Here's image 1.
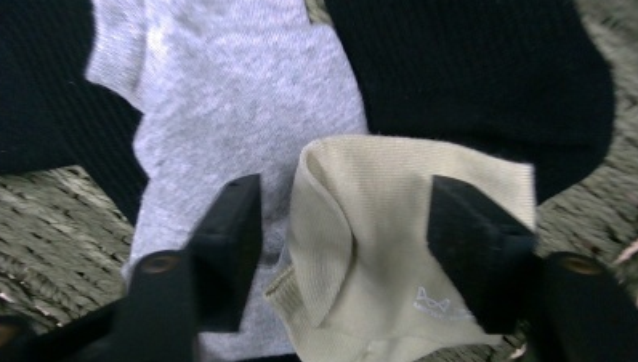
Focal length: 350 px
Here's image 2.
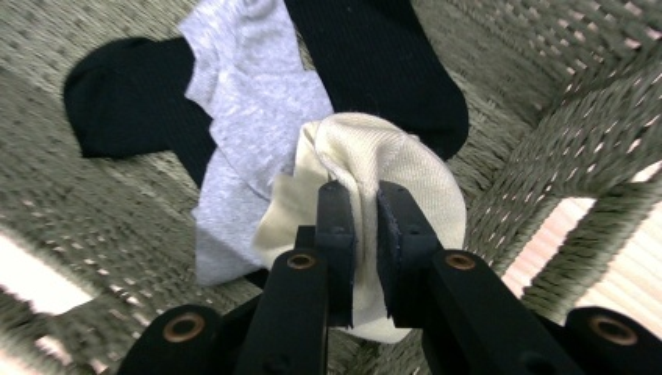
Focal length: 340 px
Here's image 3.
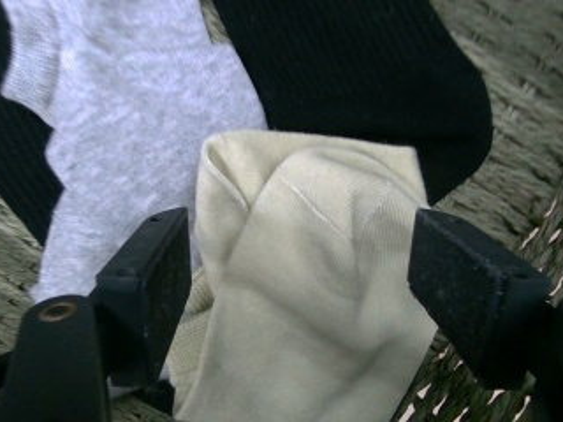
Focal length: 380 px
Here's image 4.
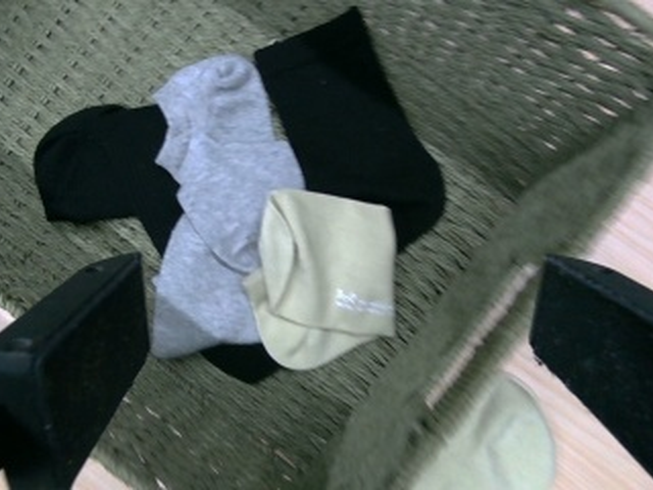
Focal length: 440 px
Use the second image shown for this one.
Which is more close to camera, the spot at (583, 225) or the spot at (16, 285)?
The spot at (583, 225), by the look of it.
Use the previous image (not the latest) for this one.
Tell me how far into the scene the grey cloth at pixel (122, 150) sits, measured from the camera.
Close to 12.5 cm.
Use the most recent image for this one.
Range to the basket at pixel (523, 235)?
The basket at pixel (523, 235) sits about 22.5 cm away.
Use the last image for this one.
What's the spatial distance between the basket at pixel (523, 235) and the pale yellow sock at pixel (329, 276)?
Around 10.2 cm.
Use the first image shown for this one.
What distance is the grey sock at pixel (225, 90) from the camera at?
That's 11.0 cm.
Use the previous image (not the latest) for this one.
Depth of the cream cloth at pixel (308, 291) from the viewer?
I'd estimate 12.0 cm.
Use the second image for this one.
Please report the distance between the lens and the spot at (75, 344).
Around 12.9 cm.
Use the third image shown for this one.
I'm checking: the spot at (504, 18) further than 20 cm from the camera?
No
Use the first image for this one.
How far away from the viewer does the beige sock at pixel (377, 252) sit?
9.7 cm, roughly.
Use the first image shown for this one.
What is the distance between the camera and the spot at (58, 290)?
I'd estimate 15.1 cm.
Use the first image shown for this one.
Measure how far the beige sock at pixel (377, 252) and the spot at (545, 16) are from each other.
Somewhere around 9.5 cm.
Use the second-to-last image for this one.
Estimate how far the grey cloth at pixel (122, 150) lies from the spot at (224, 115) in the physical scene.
~3.7 cm
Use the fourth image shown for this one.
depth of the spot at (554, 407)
27.9 cm from the camera.
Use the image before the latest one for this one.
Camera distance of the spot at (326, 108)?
I'd say 14.2 cm.
